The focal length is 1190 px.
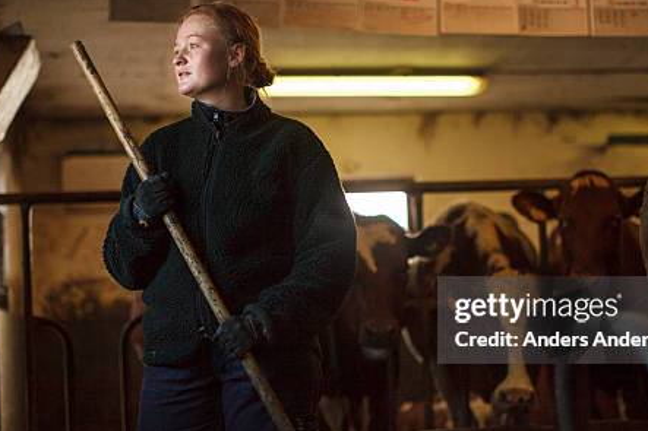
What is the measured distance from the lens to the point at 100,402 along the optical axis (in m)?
9.99

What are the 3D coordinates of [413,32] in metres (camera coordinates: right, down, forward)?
(0.43, -0.88, 5.67)

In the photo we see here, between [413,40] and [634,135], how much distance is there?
11.8 ft

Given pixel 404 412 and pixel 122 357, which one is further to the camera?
pixel 404 412

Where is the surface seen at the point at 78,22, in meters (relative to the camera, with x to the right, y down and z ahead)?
(-1.41, -1.11, 6.85)

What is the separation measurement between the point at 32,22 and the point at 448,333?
115 inches

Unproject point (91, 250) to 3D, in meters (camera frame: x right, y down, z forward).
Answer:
(-1.99, 0.30, 10.21)

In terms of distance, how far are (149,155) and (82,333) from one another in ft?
25.9

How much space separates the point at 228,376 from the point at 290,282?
226mm

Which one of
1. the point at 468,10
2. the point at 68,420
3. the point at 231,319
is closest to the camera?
the point at 231,319

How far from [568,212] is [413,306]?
44.0 inches

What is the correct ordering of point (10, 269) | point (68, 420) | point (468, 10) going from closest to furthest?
point (68, 420)
point (468, 10)
point (10, 269)

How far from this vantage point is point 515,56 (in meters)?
8.24

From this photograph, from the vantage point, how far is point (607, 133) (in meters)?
10.5

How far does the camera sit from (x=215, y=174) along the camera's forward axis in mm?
2459

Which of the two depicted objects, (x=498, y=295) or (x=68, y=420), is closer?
(x=68, y=420)

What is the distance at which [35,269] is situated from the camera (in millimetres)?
10125

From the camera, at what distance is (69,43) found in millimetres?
7336

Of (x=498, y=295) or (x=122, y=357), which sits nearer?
(x=122, y=357)

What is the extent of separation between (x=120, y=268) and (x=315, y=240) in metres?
0.42

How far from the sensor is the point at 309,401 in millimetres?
2422

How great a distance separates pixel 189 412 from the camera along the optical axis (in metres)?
2.39

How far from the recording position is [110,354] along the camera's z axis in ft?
33.4
